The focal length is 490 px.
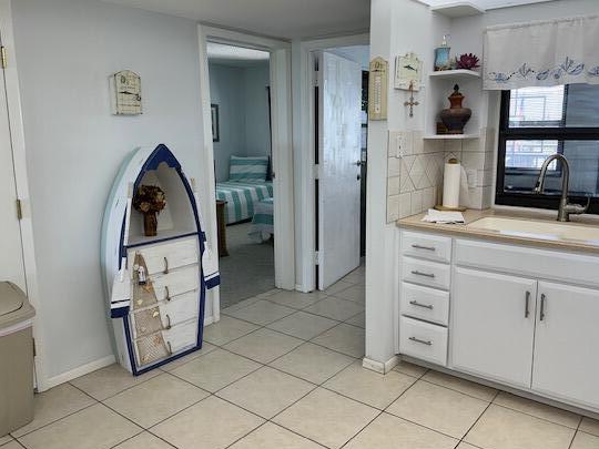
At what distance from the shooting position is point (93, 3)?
2.71 m

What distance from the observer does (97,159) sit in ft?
9.27

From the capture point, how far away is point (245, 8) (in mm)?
2895

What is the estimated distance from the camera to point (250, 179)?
312 inches

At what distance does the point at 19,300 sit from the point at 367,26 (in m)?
2.75

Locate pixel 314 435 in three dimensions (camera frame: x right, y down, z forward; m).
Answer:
(0.07, 0.97, 2.28)

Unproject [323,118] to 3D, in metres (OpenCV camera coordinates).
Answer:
(0.20, -0.87, 3.97)

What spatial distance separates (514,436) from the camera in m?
2.24

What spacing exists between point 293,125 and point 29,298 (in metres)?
2.32

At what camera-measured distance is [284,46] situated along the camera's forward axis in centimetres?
393

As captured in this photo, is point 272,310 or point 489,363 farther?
point 272,310

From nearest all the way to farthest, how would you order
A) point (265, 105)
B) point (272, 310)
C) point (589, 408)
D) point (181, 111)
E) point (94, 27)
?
point (589, 408), point (94, 27), point (181, 111), point (272, 310), point (265, 105)

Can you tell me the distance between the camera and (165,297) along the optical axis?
2957mm

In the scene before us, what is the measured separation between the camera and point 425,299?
8.97 feet

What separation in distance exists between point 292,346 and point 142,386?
0.95 meters

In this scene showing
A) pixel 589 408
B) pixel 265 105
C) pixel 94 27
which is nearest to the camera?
pixel 589 408

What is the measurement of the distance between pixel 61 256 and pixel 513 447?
2470 millimetres

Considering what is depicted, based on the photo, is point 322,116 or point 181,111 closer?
point 181,111

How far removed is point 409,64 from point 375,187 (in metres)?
0.71

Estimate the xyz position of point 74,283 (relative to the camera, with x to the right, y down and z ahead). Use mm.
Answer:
(-1269, 331, 2828)

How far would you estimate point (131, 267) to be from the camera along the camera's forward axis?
9.05 ft

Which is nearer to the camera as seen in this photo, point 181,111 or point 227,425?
point 227,425

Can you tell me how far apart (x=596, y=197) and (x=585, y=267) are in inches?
31.3
